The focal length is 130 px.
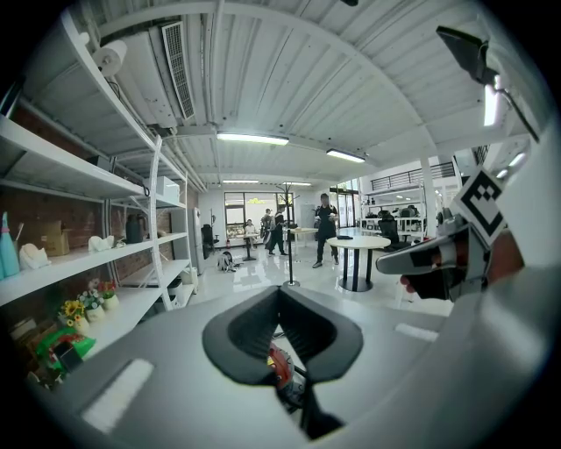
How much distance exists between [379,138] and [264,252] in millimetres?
4670

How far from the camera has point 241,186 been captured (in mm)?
4897

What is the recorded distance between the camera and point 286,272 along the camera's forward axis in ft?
8.82

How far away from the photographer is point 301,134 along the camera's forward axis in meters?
2.35

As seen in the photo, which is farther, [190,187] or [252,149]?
[190,187]

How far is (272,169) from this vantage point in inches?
162.59

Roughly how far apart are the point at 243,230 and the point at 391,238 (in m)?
4.66

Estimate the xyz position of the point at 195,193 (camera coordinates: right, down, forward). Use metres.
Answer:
(-3.178, -1.279, 4.429)

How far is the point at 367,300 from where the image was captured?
1394mm

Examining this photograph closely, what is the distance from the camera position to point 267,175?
14.433 ft

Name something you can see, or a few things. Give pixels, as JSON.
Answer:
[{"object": "red vacuum cleaner", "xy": [278, 366]}]

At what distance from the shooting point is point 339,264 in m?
2.84

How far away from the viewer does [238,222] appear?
4.95 m

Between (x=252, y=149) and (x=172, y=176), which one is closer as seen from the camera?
(x=172, y=176)

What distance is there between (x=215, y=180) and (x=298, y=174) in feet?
10.15

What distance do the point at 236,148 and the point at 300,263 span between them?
312.9 cm

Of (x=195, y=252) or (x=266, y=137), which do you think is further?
(x=195, y=252)

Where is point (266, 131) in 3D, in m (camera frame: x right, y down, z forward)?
(-0.244, -1.821, 2.189)
